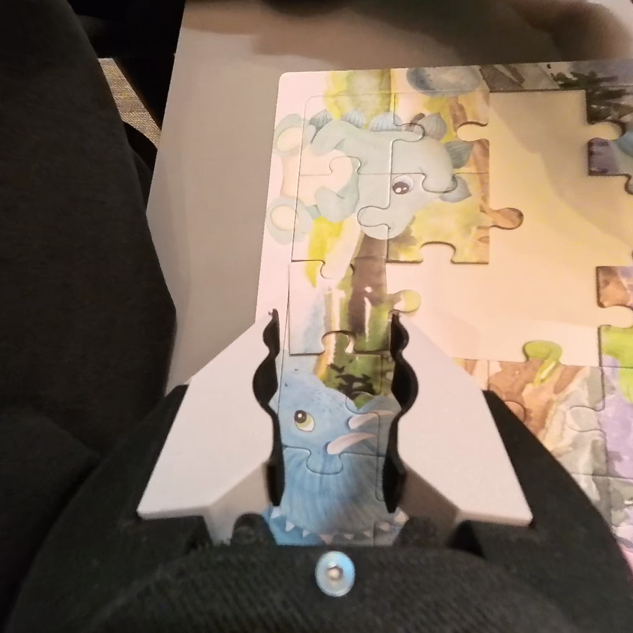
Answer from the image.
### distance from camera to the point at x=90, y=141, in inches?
6.0 in

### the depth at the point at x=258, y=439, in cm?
7.5 cm

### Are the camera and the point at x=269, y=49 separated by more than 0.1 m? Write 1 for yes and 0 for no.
1

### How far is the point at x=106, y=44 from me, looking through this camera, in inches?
10.6 in

